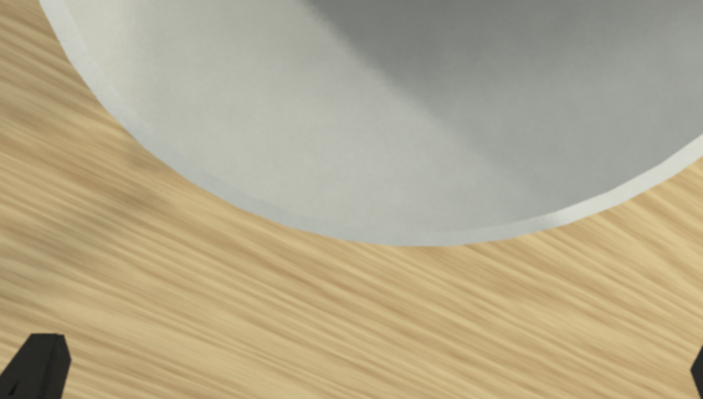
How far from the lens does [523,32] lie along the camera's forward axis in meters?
0.152

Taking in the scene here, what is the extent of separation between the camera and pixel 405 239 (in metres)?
0.125

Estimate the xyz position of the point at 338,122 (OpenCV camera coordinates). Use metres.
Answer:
(-0.002, -0.013, 0.140)

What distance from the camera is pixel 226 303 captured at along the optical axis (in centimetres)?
28.5

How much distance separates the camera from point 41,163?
243 millimetres

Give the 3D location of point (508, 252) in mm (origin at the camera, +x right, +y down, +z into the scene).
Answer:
(48, 16, 265)

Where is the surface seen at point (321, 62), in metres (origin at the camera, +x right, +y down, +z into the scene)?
(-0.005, -0.024, 0.150)

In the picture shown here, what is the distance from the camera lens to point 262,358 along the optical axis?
1.003ft

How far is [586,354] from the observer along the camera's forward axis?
0.983 feet

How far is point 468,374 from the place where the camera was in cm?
30.9

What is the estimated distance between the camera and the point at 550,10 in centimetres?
15.2

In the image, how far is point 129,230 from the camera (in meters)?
0.261
